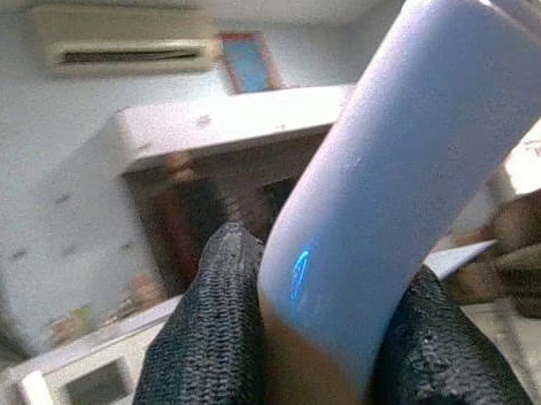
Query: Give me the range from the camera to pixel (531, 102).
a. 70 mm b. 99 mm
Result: a.
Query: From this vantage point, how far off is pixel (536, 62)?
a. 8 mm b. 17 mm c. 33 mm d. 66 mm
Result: d.
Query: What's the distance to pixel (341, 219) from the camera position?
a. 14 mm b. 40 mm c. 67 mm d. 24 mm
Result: c.
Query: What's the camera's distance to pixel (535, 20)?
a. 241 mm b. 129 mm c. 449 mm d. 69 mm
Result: d.
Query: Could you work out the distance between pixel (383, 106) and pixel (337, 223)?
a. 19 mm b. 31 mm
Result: a.
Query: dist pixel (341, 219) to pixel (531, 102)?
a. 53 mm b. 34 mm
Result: b.
